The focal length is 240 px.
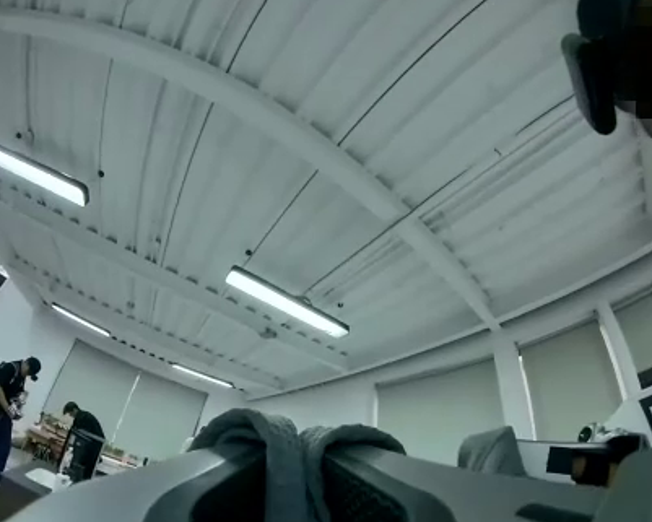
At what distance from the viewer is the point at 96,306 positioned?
2.961 metres

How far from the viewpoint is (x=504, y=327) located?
86.45 inches

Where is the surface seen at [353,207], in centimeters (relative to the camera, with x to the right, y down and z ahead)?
(19.0, -36.7, 170.9)

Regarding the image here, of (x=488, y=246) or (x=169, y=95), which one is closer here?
(x=169, y=95)

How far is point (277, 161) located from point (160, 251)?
1.526m

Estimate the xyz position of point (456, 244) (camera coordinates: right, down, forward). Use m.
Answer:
(1.004, -0.150, 1.859)

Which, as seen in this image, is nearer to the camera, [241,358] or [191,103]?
[191,103]

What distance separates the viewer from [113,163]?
1485 mm

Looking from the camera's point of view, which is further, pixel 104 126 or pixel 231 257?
pixel 231 257

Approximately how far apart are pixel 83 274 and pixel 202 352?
230.1 centimetres

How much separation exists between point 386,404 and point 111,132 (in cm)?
390.7

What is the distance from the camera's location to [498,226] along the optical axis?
168.3cm

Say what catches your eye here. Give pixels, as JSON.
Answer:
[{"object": "cloth", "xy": [295, 465]}]

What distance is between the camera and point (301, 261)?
209.5 cm

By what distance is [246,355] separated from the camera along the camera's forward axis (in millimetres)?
3662

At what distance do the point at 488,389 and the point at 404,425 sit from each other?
3.438 feet

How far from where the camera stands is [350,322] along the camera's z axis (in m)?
2.699

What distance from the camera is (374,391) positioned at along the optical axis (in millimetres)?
2954
